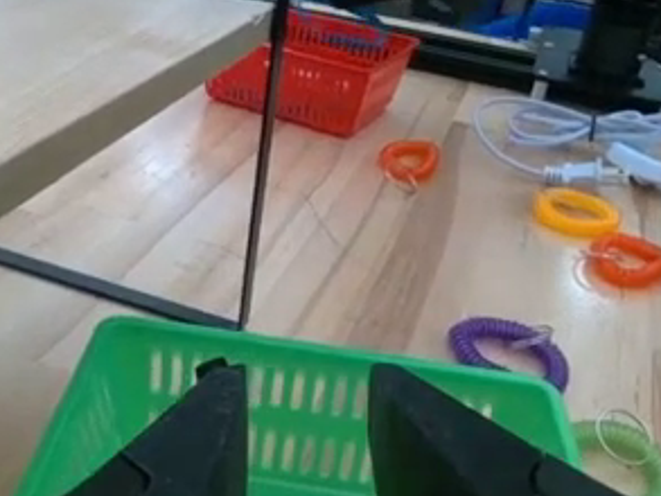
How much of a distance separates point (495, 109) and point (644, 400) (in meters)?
0.365

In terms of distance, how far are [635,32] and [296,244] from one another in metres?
0.418

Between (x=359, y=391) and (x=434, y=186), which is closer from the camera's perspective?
(x=359, y=391)

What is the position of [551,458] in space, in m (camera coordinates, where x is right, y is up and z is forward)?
(0.022, -0.021, 0.076)

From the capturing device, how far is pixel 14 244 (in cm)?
37.9

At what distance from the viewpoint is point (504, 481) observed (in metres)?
0.070

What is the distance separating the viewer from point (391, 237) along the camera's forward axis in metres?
0.441

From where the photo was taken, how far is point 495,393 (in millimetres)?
249

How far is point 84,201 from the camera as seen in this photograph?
1.411 feet

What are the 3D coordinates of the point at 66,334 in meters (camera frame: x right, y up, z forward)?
(-0.122, -0.040, 0.324)

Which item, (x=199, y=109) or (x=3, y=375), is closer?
(x=3, y=375)

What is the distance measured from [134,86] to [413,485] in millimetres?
138

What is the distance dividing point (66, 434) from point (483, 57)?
626 millimetres

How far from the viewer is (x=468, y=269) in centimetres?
42.3

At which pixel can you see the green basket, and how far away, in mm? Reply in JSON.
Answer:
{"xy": [307, 391], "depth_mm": 250}

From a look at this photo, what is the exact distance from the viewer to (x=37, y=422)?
0.275 metres

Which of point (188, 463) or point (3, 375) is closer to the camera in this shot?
point (188, 463)

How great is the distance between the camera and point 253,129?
1.825 feet
